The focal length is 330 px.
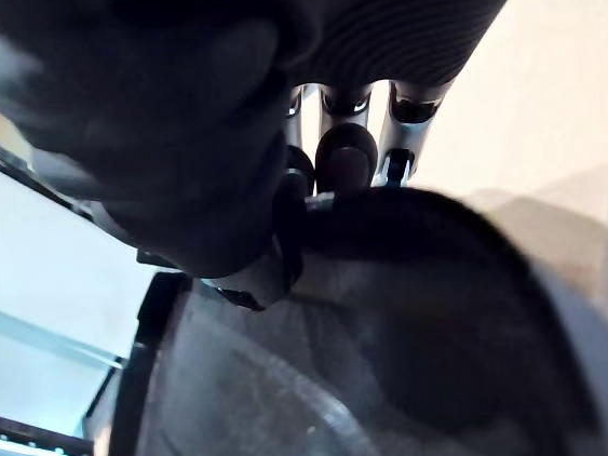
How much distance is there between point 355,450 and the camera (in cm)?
12.4

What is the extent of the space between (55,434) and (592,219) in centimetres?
105.0

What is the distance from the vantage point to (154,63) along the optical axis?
4.1 centimetres

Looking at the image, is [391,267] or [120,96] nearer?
[120,96]

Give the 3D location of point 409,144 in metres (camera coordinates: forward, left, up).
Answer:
(0.120, -0.038, 0.030)

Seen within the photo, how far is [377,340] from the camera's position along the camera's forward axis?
136 millimetres

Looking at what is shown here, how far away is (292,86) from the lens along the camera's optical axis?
0.067m

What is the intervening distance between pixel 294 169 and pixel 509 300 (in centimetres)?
9.6

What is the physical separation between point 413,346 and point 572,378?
0.051 metres

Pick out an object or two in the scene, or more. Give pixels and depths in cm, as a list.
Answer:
- dark plastic housing (416, 312): 13.6 cm

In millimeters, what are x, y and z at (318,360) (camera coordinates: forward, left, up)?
(141, -6, -59)

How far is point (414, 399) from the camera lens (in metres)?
0.124

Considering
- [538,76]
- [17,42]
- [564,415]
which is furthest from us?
[538,76]

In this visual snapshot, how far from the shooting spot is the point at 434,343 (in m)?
0.130

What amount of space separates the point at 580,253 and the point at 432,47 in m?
0.122

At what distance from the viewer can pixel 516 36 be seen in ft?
0.663

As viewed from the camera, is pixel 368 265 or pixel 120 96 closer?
pixel 120 96

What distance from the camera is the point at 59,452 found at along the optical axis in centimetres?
69.8
